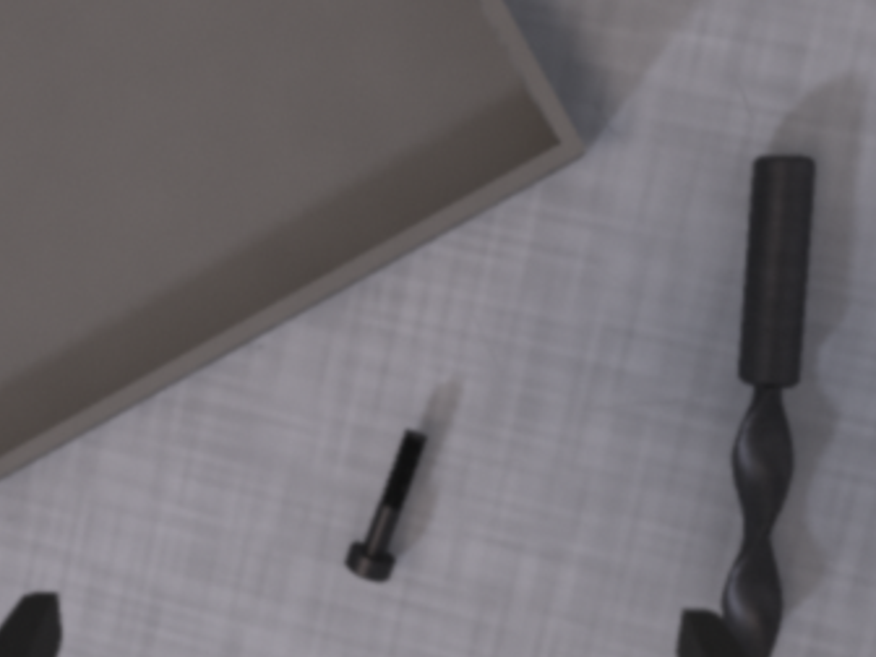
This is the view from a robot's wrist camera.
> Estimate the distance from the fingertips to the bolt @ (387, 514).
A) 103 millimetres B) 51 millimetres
A) 103 millimetres
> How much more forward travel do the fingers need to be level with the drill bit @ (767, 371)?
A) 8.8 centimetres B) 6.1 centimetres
A) 8.8 centimetres
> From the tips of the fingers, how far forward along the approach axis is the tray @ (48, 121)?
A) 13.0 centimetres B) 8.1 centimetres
A) 13.0 centimetres
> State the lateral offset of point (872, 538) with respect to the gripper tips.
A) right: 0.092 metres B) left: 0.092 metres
A) right: 0.092 metres
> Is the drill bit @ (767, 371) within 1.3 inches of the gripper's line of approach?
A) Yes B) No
B) No
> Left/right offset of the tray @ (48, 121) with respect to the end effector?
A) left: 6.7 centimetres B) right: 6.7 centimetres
A) left: 6.7 centimetres
